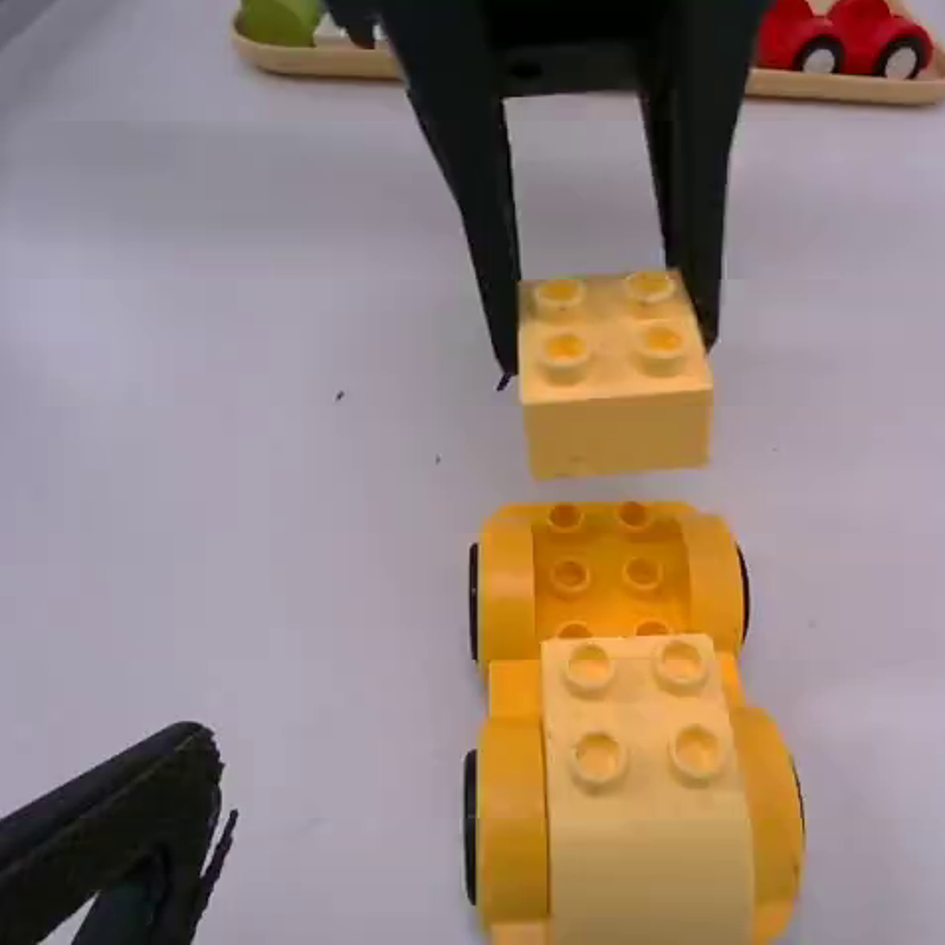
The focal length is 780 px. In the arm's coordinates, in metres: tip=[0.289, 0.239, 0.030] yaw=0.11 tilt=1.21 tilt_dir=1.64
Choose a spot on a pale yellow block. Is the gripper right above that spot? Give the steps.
Pale yellow block: pixel (650, 835)
Where the gripper would land: (575, 853)
Error right in the image ≈ 0.011 m
Error up in the image ≈ 0.003 m
Image right, in the arm's axes = (cos(yaw), sin(yaw)) = (cos(0.11), sin(0.11)) = (0.994, 0.110)
Image up, in the arm's axes = (-sin(yaw), cos(yaw)) = (-0.110, 0.994)
Move = error right * image right + error up * image up = 0.011 * (0.994, 0.110) + 0.003 * (-0.110, 0.994) = (0.011, 0.004) m
Target = tip + move = (0.289, 0.239) + (0.011, 0.004) = (0.300, 0.243) m
Length of the move = sqrt(0.011^2 + 0.004^2) = 0.012 m
Lined up (within 0.02 m)? 0.012 < 0.02, so yes
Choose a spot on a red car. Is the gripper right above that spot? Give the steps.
Red car: pixel (860, 38)
Where the gripper would land: (575, 853)
Error right in the image ≈ 0.141 m
Error up in the image ≈ 0.396 m
Image right, in the arm's axes = (cos(yaw), sin(yaw)) = (cos(0.11), sin(0.11)) = (0.994, 0.110)
Image up, in the arm's axes = (-sin(yaw), cos(yaw)) = (-0.110, 0.994)
Move = error right * image right + error up * image up = 0.141 * (0.994, 0.110) + 0.396 * (-0.110, 0.994) = (0.097, 0.409) m
Target = tip + move = (0.289, 0.239) + (0.097, 0.409) = (0.386, 0.648) m
Length of the move = sqrt(0.097^2 + 0.409^2) = 0.420 m
Lined up (within 0.02 m)? 0.420 >= 0.02, so no
